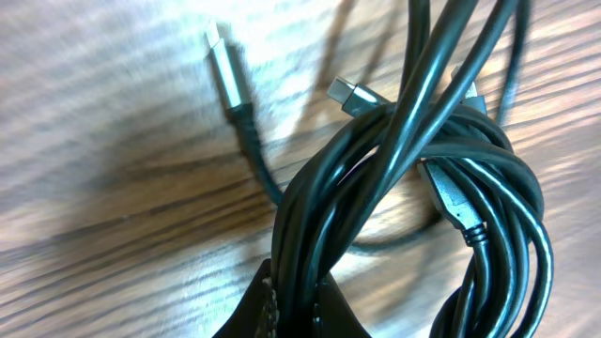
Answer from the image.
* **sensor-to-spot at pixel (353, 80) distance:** 119mm
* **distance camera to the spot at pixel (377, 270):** 133mm
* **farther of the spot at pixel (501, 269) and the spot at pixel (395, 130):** The spot at pixel (501, 269)
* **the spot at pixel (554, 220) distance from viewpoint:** 159mm
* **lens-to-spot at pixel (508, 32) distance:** 135mm
